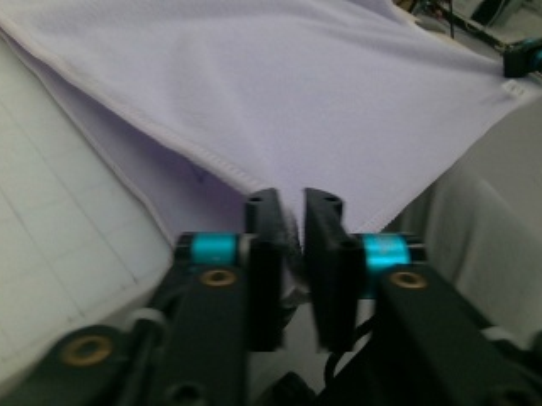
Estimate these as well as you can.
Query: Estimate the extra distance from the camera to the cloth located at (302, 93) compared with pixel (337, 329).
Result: by 162 millimetres
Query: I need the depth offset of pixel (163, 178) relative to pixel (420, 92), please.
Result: Estimated -125 millimetres.
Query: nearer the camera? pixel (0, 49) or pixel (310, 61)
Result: That would be pixel (0, 49).
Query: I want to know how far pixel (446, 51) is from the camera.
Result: 339 millimetres or so.
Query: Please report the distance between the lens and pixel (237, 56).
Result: The camera is 248 millimetres from pixel (237, 56).
